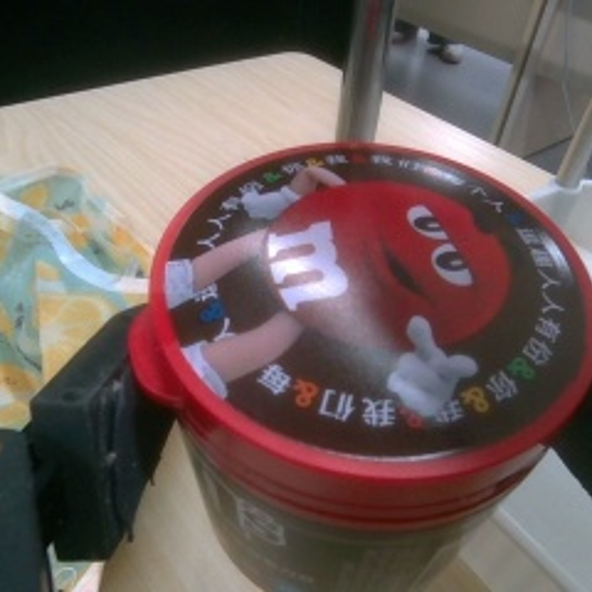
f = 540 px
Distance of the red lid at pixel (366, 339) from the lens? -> 71 mm or so.
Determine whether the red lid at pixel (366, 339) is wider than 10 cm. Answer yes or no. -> no
